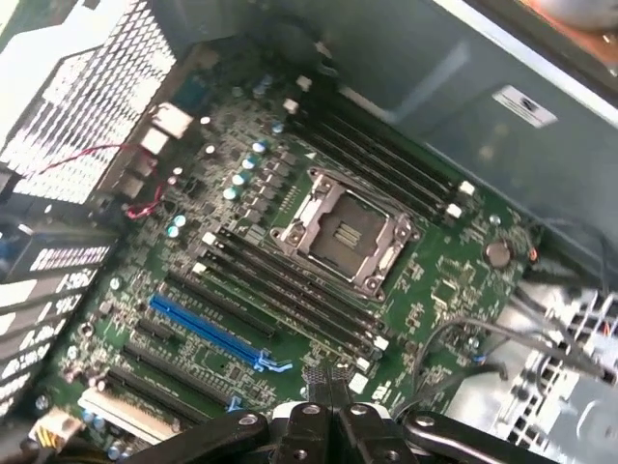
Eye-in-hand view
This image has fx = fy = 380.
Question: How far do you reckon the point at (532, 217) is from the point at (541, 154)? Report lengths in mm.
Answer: 99 mm

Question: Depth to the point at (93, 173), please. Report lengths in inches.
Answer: 9.4 in

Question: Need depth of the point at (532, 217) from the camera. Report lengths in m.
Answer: 0.313 m

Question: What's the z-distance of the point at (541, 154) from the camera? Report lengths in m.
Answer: 0.231 m

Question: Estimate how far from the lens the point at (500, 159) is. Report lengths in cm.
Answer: 26.4 cm

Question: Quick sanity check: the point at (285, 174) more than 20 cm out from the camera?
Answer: yes

